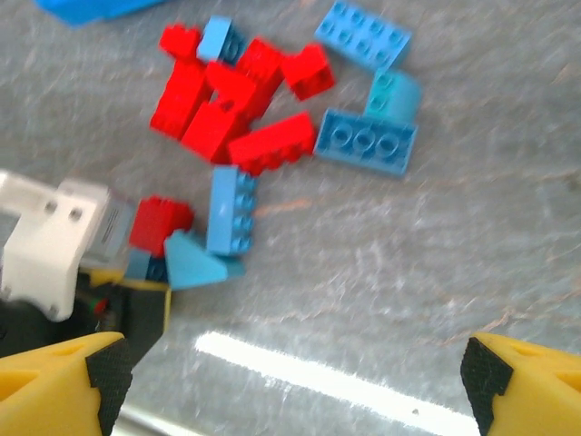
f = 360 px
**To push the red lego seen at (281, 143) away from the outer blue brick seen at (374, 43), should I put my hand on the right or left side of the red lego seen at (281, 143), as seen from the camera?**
right

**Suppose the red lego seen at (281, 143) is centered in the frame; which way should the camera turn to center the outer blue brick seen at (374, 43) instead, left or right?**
right

